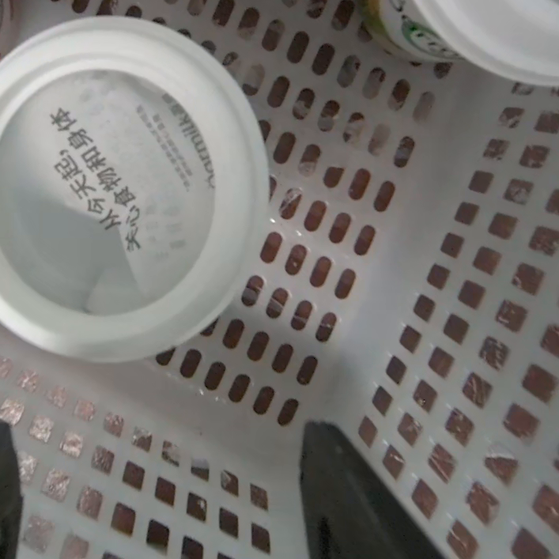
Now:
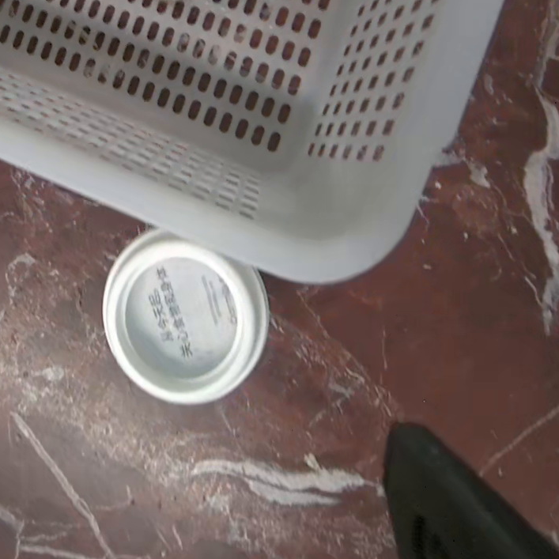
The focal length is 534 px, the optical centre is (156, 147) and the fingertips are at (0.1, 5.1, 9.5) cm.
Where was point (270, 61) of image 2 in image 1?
[290, 285]
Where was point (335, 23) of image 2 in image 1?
[404, 235]
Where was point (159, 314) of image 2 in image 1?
out of view
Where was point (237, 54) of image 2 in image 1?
[240, 268]
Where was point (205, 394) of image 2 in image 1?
out of view
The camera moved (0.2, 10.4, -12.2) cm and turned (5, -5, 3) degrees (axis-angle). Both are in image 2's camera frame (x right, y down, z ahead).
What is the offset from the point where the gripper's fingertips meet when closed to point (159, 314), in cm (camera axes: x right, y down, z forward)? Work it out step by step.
In image 1: out of view, so can't triangulate
Estimated depth: about 24.0 cm
Right of the camera: about 0.2 cm
Down from the camera: about 7.0 cm
From the fingertips = (right, down, depth) - fingertips = (0.2, 7.0, 24.0) - (0.1, 5.1, 9.5) = (0.1, 1.9, 14.5) cm
Would the fingertips close on that exact spot? no
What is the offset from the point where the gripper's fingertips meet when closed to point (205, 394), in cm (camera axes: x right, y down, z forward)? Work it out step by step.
In image 1: out of view, so can't triangulate
Estimated depth: about 22.2 cm
Right of the camera: about 2.0 cm
Down from the camera: about 9.6 cm
From the fingertips = (right, down, depth) - fingertips = (2.0, 9.6, 22.2) - (0.1, 5.1, 9.5) = (1.9, 4.5, 12.7) cm
Would the fingertips close on that exact spot? no
